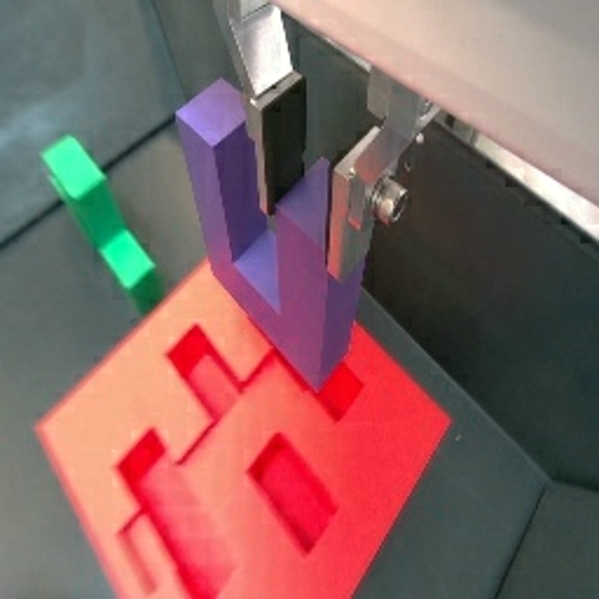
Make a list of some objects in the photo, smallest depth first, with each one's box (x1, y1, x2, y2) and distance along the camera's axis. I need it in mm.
red puzzle board: [37, 267, 449, 599]; 281 mm
green block: [42, 136, 124, 248]; 327 mm
green block: [101, 229, 164, 314]; 358 mm

